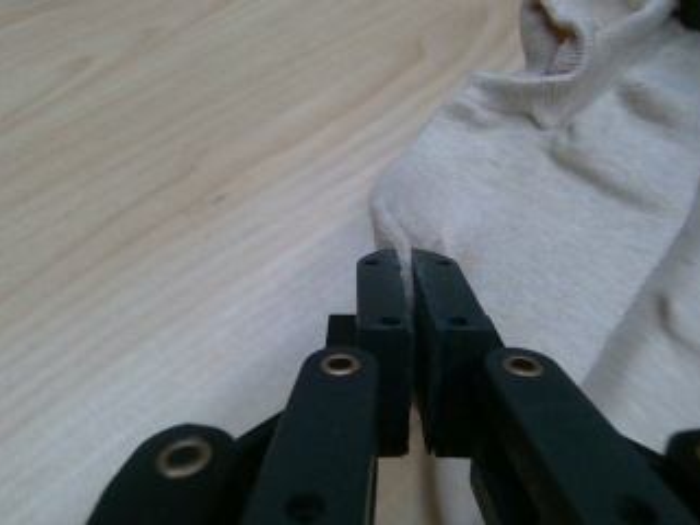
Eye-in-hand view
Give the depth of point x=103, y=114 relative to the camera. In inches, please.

About 8.3 in.

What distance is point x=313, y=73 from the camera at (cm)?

About 22.8 cm.

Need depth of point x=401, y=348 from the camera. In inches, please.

About 3.1 in.

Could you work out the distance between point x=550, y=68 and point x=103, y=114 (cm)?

About 18.6 cm.

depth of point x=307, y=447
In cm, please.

About 5.7 cm.

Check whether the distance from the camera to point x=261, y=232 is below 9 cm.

Nope.

